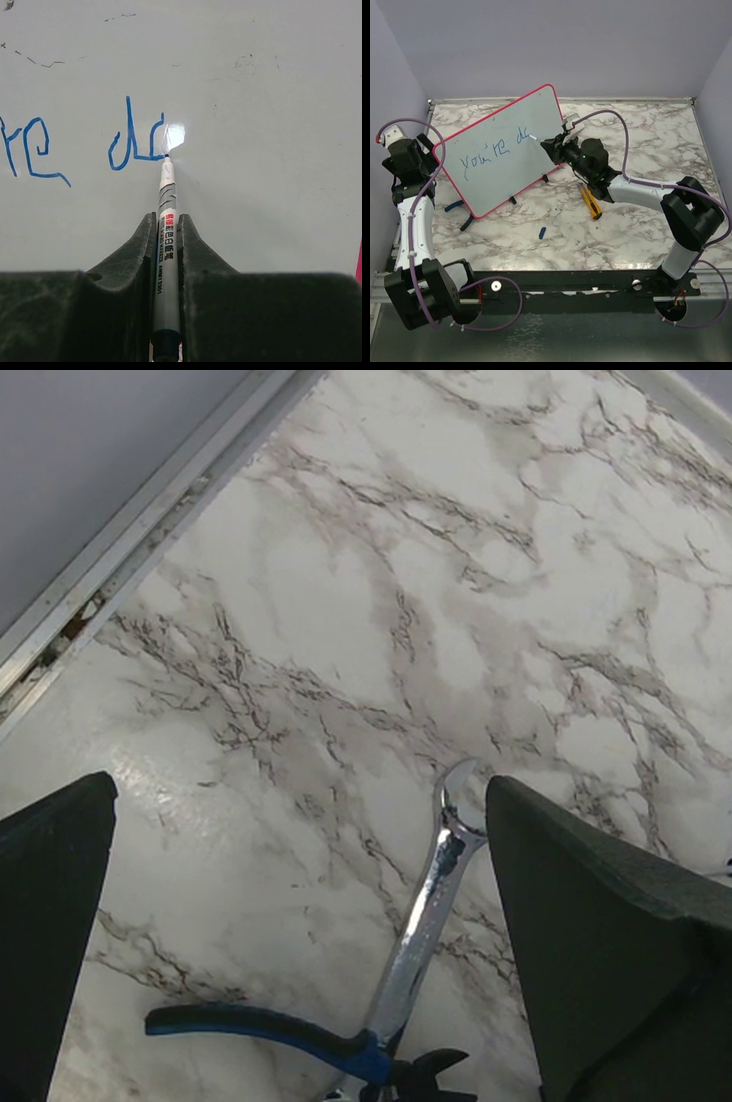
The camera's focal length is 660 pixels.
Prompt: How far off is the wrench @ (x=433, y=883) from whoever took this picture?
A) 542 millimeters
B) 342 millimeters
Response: B) 342 millimeters

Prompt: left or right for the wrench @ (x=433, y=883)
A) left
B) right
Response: B) right

